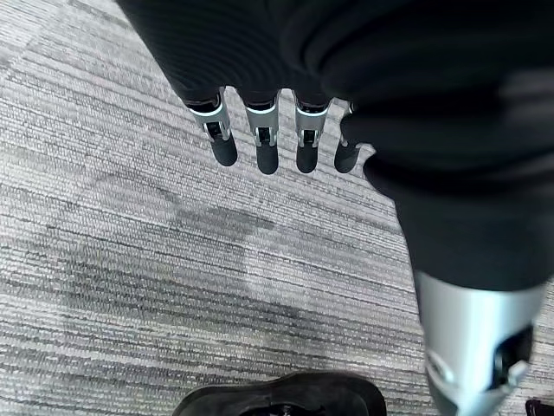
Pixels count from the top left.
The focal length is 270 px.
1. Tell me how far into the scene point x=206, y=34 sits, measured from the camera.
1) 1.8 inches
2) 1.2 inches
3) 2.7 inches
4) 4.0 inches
3
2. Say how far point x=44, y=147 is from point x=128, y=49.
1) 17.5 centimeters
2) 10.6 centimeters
1
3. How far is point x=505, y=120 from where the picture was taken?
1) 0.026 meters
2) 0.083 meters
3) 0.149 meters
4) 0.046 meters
4
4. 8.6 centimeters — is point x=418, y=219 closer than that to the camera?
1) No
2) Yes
2
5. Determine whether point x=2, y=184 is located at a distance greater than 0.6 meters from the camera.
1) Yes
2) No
2
